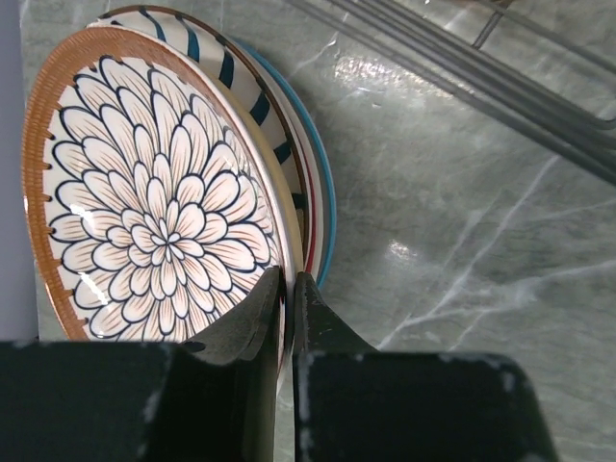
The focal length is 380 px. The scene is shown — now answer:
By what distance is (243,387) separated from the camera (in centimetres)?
5.0

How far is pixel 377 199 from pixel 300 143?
0.058m

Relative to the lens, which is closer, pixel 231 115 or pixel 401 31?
pixel 231 115

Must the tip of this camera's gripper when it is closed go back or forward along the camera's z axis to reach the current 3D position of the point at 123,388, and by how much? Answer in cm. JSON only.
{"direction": "back", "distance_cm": 11.8}

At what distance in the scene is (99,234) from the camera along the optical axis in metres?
0.230

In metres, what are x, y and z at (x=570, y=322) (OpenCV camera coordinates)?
(0.131, 0.045, 0.186)

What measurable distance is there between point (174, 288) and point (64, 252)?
82 millimetres

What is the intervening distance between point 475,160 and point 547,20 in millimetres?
64

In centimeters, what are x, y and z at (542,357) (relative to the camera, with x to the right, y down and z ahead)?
(12.3, 6.5, 19.5)

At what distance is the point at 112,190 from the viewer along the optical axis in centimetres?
21.9

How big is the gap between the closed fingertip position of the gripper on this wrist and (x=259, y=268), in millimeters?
33

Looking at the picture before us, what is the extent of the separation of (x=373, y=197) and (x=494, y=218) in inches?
2.45

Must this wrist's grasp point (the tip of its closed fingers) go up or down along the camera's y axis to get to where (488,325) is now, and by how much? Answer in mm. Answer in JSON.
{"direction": "down", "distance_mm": 32}

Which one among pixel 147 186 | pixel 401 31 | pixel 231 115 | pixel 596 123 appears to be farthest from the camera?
pixel 147 186

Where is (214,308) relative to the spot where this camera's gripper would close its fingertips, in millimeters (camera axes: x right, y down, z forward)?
(-43, 22, 48)

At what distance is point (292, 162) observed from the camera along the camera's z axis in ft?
0.566

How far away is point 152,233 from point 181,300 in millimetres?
43

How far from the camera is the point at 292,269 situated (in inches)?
5.18

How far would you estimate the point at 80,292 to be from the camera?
231 mm

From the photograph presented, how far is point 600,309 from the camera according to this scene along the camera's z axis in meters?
0.179

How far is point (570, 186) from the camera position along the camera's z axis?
0.172 meters

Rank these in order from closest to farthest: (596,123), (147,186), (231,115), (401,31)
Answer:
1. (231,115)
2. (596,123)
3. (401,31)
4. (147,186)

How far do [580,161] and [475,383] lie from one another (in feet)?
0.590

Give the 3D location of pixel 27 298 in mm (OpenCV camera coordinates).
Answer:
(-300, 70, 400)

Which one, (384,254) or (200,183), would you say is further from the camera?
(384,254)

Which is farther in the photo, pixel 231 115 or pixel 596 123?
pixel 596 123

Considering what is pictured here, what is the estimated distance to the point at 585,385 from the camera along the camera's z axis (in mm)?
190
